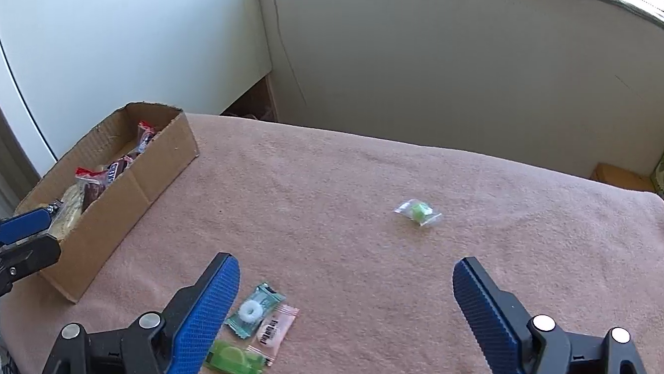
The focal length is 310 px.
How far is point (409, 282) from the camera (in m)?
0.218
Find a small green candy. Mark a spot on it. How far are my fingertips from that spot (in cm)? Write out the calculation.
Where the fingertips would meet: at (345, 259), depth ≈ 12.9 cm
Small green candy: at (418, 212), depth ≈ 25.3 cm
Ahead = object depth − fingertip depth = 25.3 − 12.9 = 12.4 cm
Right of the fingertips ≈ 6.3 cm
Down from the fingertips ≈ -0.5 cm
Straight-line distance = √(ahead² + right² + down²) = √(12.4² + 6.3² + (-0.5)²) = 13.9 cm
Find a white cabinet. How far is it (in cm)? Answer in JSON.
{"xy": [119, 12], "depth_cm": 35.8}
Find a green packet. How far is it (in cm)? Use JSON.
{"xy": [235, 360], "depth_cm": 17.5}
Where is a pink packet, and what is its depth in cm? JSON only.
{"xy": [275, 332], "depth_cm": 19.2}
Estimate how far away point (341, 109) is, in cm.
81.1
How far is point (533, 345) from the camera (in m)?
0.059
